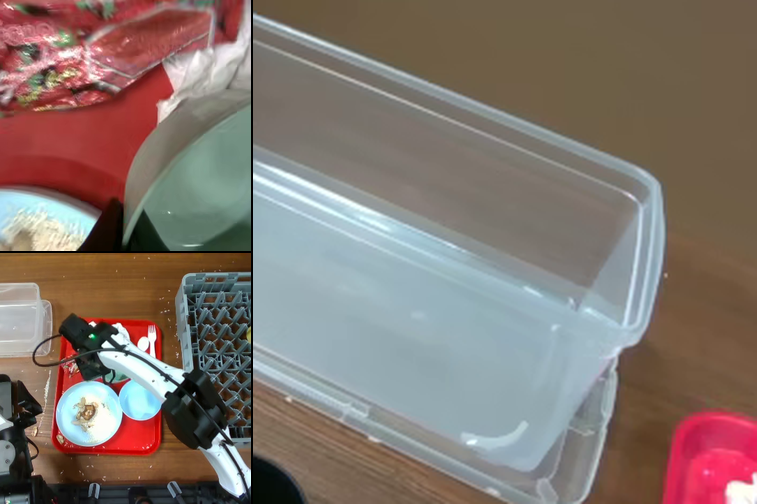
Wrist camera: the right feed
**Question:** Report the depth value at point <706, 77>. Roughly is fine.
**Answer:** 0.57 metres

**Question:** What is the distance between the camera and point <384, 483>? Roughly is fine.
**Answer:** 0.31 metres

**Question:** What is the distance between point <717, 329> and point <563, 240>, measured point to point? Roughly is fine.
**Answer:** 0.14 metres

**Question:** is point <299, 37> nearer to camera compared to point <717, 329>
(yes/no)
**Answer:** Yes

